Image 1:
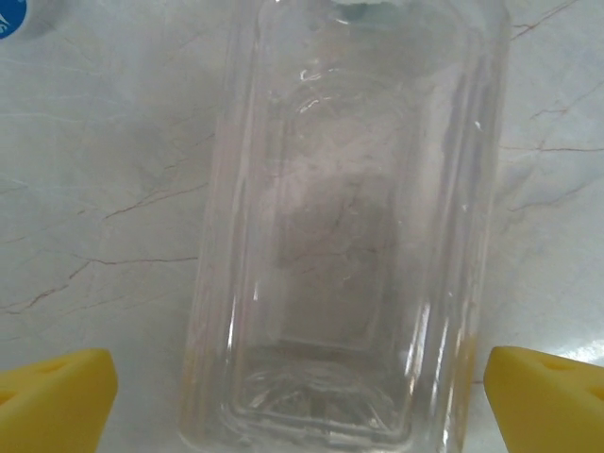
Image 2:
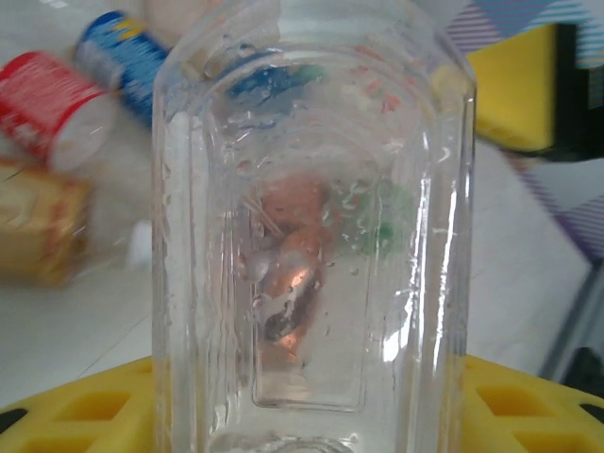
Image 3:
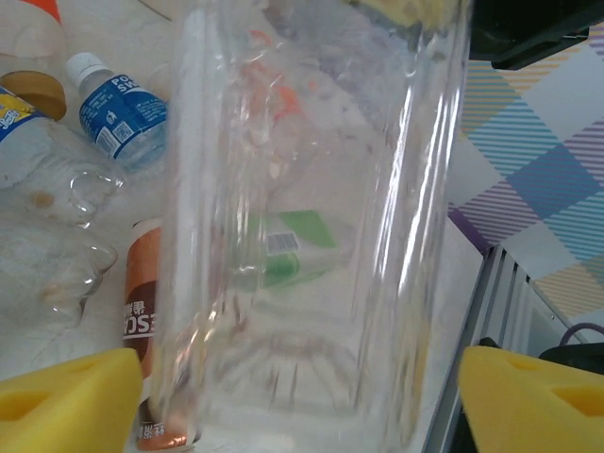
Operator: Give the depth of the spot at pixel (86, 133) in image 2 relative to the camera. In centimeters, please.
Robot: Somewhere near 23.6 cm.
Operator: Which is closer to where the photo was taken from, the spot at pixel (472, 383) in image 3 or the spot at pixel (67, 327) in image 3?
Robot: The nearer one is the spot at pixel (472, 383) in image 3.
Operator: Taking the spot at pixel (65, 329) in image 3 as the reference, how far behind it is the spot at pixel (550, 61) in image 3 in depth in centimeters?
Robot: by 24.0 cm
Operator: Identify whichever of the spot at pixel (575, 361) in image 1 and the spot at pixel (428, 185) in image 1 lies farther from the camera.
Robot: The spot at pixel (428, 185) in image 1 is farther.
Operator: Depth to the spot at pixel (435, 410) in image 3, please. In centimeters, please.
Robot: It's about 36.5 cm away.
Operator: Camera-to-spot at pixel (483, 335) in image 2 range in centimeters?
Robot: 36.9 cm or so.
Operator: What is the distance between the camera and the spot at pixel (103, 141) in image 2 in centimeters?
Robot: Estimated at 27.0 cm.
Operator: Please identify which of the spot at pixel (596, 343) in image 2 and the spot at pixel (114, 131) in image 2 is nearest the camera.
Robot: The spot at pixel (114, 131) in image 2 is closer to the camera.
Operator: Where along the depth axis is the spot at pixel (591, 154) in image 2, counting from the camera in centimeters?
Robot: Maybe 17.3 cm.
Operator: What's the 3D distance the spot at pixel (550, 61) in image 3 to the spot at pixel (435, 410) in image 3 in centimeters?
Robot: 45.2 cm or so.
